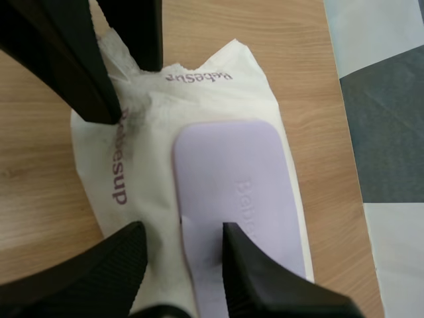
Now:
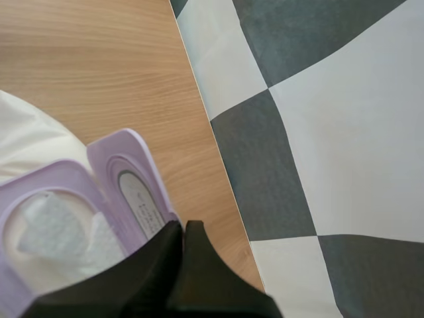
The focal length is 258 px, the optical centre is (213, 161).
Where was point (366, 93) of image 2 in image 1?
out of view
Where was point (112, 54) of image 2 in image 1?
out of view
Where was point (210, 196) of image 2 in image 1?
[335, 150]
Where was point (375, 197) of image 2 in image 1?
out of view
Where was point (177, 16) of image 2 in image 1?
out of view
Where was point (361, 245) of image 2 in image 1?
out of view
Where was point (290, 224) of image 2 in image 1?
[413, 191]
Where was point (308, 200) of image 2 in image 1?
out of view
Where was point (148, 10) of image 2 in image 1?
out of view
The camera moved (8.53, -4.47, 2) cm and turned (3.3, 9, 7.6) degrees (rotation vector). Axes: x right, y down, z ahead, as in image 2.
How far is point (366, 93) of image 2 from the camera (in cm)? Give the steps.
Same point in image 1: out of view, so can't triangulate
Estimated depth ≈ 19.2 cm
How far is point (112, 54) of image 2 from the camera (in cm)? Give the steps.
Same point in image 1: out of view, so can't triangulate
Estimated depth ≈ 23.6 cm
